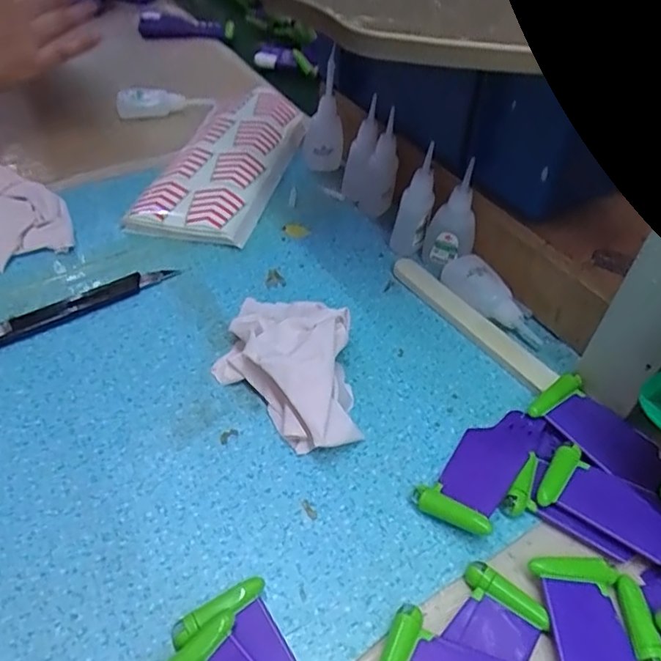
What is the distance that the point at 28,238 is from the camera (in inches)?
17.12

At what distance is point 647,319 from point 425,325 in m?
0.14

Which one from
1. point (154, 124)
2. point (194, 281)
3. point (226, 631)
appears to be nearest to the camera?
point (226, 631)

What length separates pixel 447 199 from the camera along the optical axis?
1.380ft

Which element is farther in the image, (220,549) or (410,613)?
(220,549)

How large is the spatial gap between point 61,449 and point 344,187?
30.0cm

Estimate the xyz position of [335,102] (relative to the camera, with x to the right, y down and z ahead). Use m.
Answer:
(0.004, -0.194, 0.495)

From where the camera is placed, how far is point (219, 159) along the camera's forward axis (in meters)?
0.49

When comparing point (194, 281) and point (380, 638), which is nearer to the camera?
point (380, 638)

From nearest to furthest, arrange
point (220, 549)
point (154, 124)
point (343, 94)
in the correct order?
point (220, 549)
point (343, 94)
point (154, 124)

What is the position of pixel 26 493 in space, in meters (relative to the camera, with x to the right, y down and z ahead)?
(-0.161, 0.086, 0.308)

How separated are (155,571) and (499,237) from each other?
0.30 meters

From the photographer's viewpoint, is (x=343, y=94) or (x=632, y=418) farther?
(x=343, y=94)

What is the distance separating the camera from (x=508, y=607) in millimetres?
273

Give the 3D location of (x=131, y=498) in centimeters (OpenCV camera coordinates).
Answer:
(-10.5, 8.9, 30.9)

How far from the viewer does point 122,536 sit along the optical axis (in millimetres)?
294

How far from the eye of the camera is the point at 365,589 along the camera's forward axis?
0.28m

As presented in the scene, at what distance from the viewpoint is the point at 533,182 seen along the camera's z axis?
371 millimetres

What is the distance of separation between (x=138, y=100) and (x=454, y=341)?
0.40m

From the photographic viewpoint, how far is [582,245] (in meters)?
0.38

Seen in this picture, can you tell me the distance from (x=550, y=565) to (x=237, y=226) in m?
0.31

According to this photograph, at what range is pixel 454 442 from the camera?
1.116 feet

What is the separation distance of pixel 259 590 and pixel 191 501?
63mm
